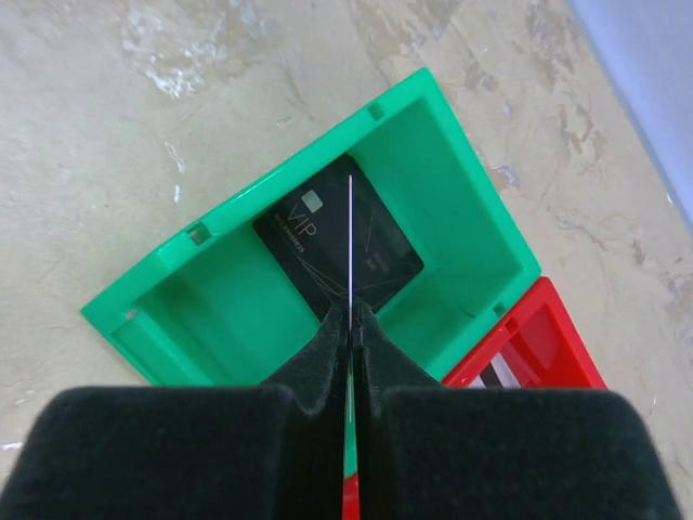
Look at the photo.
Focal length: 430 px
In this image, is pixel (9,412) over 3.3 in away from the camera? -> yes
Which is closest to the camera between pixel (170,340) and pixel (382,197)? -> pixel (170,340)
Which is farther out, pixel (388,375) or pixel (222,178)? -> pixel (222,178)
